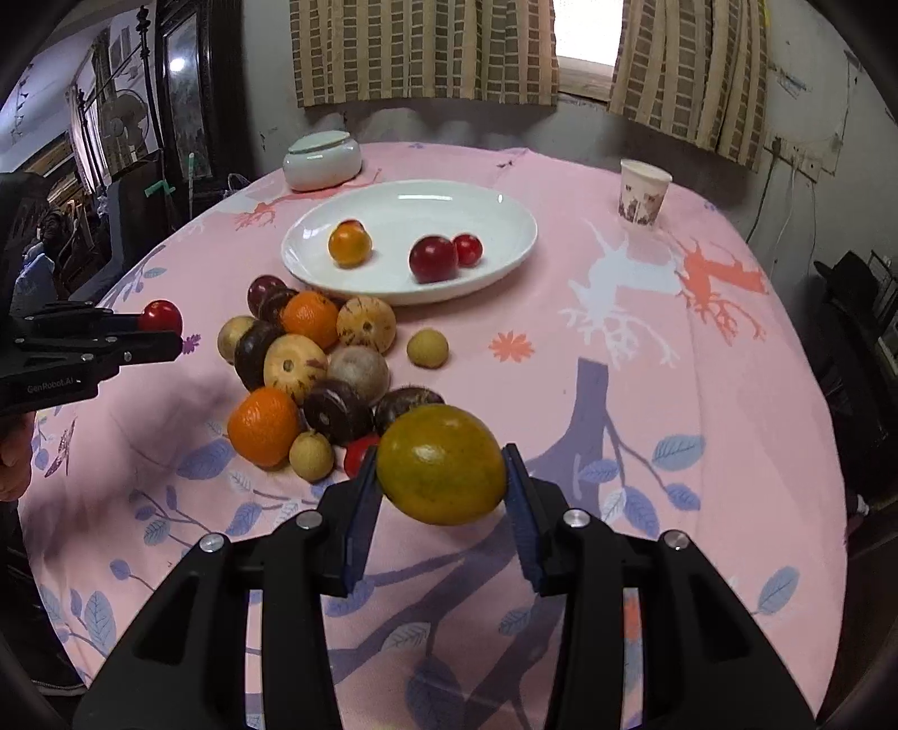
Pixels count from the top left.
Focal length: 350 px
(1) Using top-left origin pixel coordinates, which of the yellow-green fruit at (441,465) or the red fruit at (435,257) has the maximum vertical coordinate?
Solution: the yellow-green fruit
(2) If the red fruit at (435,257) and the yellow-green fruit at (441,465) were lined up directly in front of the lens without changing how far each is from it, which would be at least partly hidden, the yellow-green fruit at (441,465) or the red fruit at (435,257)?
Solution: the red fruit
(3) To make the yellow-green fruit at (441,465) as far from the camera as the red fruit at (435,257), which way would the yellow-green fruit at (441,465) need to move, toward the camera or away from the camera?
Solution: away from the camera
